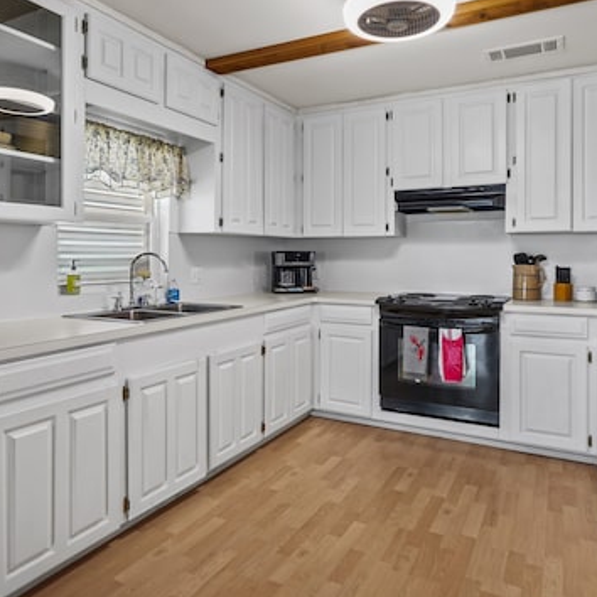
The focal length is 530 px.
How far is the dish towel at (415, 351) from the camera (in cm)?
337.8
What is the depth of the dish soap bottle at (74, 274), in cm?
267.2
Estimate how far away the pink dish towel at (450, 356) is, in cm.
327.1
